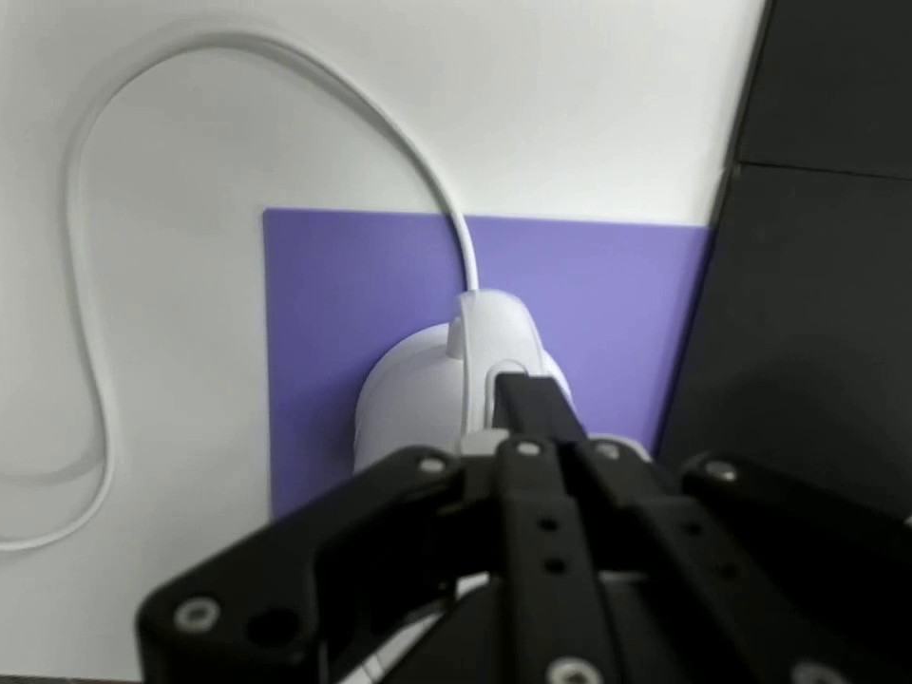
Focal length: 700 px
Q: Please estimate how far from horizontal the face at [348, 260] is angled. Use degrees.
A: 0 deg
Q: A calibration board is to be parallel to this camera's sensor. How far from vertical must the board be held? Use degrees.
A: 69 deg
